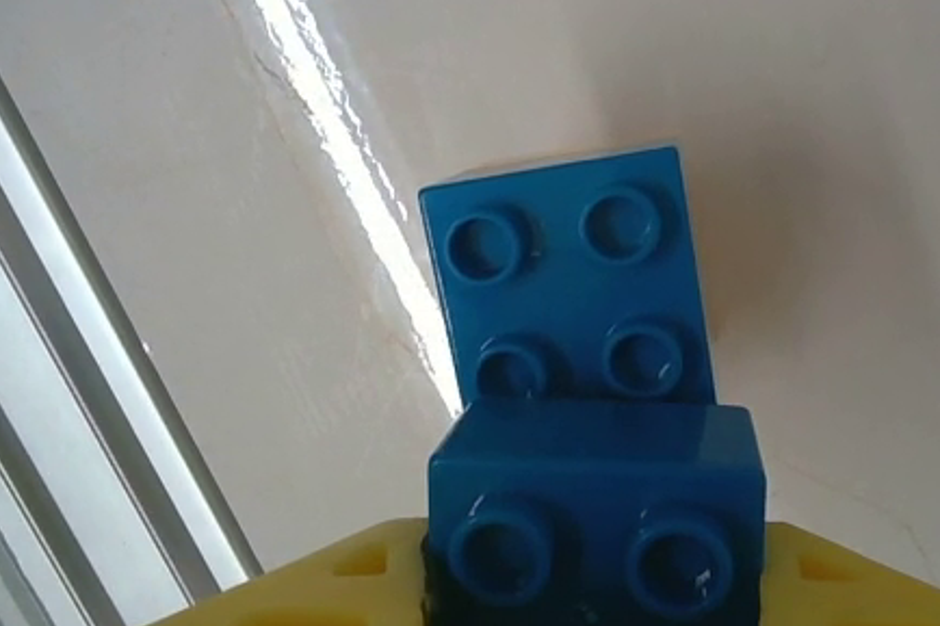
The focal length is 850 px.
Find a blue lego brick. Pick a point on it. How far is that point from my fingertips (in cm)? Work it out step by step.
Where the fingertips would meet: pixel (592, 568), depth ≈ 9.4 cm
Blue lego brick: pixel (568, 280), depth ≈ 9.4 cm
Ahead = object depth - fingertip depth = 9.4 - 9.4 = 0.0 cm
Right of the fingertips ≈ -0.3 cm
Down from the fingertips ≈ -3.2 cm
Straight-line distance = √(ahead² + right² + down²) = √(0.0² + (-0.3)² + (-3.2)²) = 3.2 cm
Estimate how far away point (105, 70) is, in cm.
18.4
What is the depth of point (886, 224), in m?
0.17
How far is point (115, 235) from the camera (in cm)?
19.2
